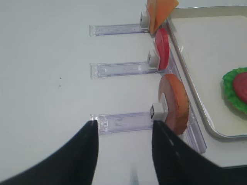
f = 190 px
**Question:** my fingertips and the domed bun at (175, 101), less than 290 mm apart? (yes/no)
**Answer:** yes

